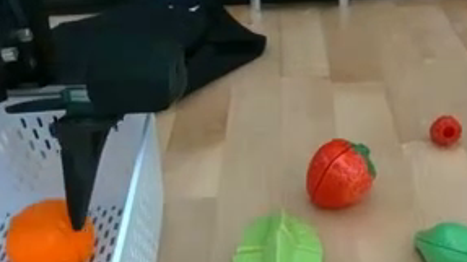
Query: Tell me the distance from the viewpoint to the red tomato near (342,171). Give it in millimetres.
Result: Somewhere near 343 millimetres.
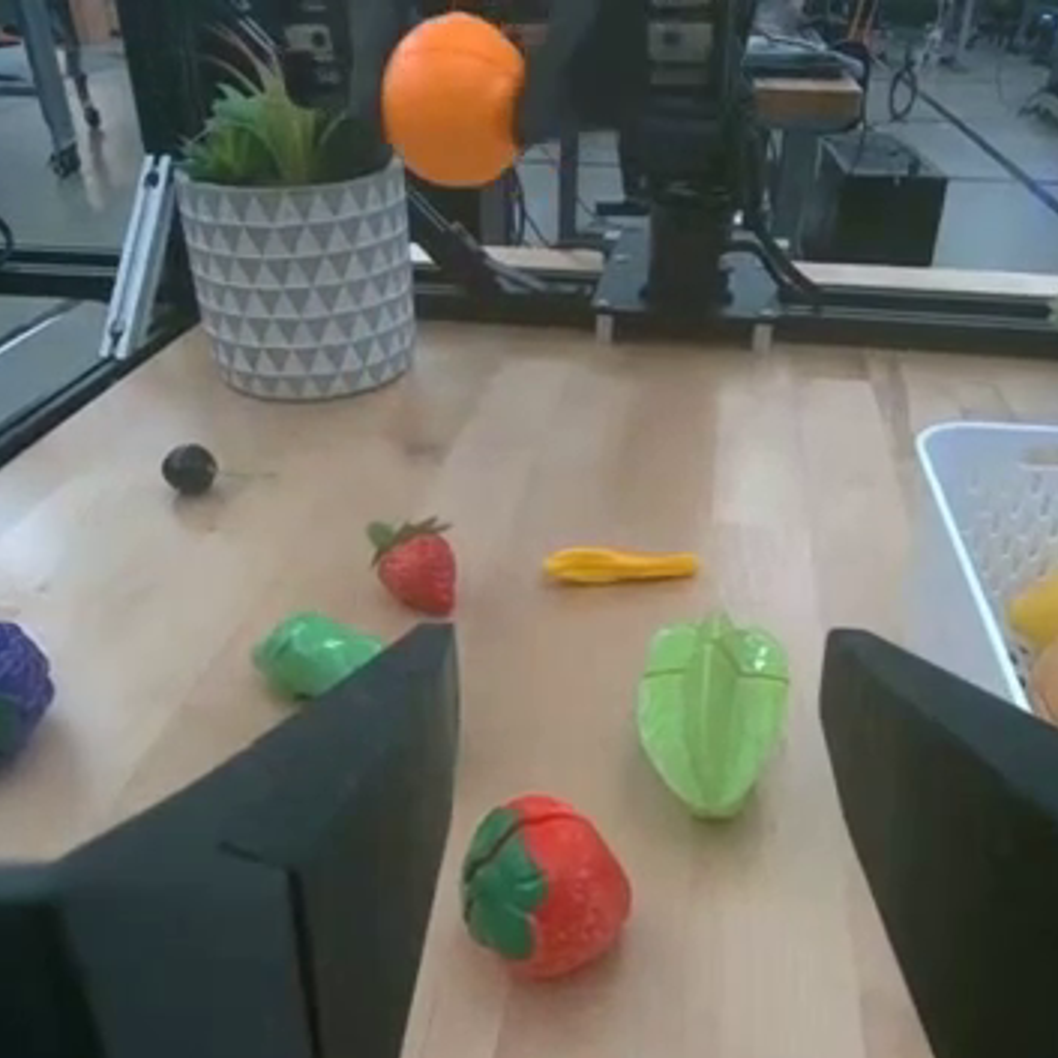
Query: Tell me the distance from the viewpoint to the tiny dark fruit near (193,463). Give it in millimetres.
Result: Somewhere near 482 millimetres.
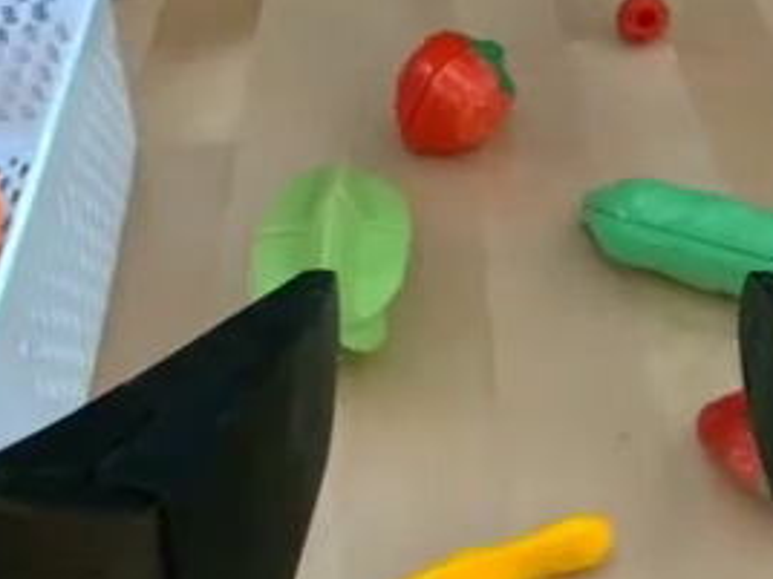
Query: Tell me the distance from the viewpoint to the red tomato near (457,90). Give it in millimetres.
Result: Somewhere near 343 millimetres.
